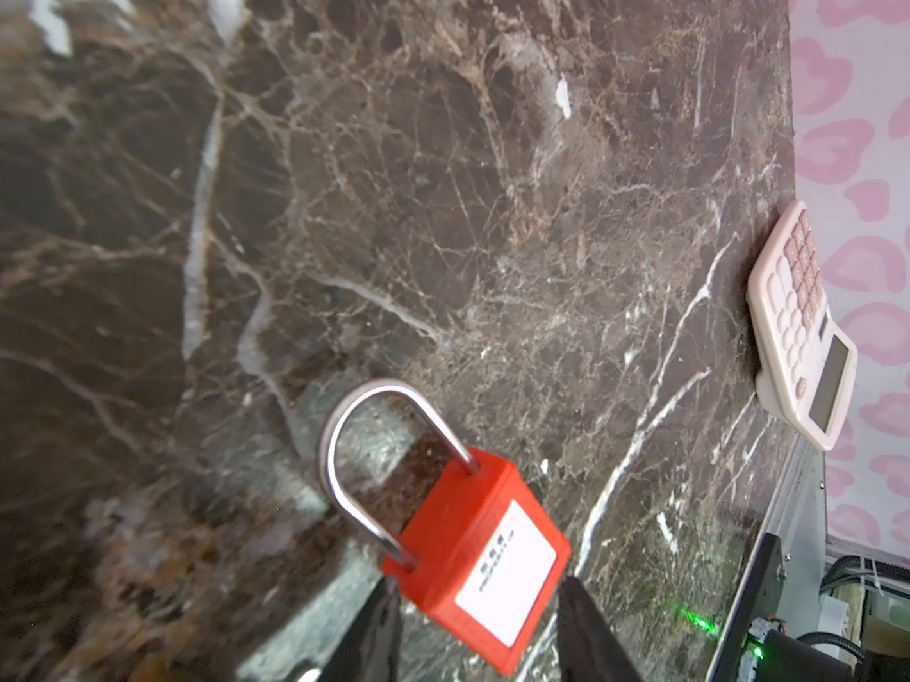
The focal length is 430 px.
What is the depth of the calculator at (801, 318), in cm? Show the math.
True size ≈ 16.7 cm
Edge pixels: (791, 203), (813, 445)
Apparent size = √((813 - 791)² + (445 - 203)²) = 243 px
Distance = focal length × true size / apparent size = 430 × 16.7 / 243 = 29.6 cm
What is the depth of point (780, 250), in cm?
29.7
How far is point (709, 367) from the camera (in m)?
0.258
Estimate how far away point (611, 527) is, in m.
0.192
